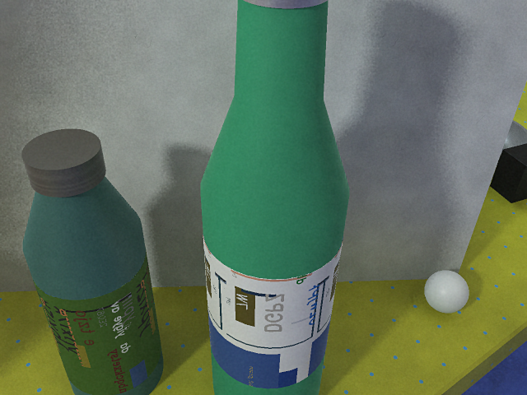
Tell me how far it is between the surface at (72, 0) and the ball at (446, 291). Round it. Tell me briefly.
Answer: About 0.26 metres, straight-line.
Report the depth value at the bottle at (90, 267). Round it. Answer in a sentence.
Answer: I'd estimate 0.22 metres.
Quick one: the surface at (72, 0) or the ball at (446, 291), which is farther out from the camera? Answer in a sentence.
Answer: I think the ball at (446, 291).
What's the range from the camera to the surface at (473, 224)? Round it. Answer in a sentence.
Answer: I'd estimate 0.33 metres.
Does the surface at (290, 181) lie farther from the camera than the surface at (441, 131)? Yes or no?
Answer: No
Can you see whether the surface at (309, 233) or the surface at (196, 241) is farther from the camera? Answer in a sentence.
Answer: The surface at (196, 241) is deeper.
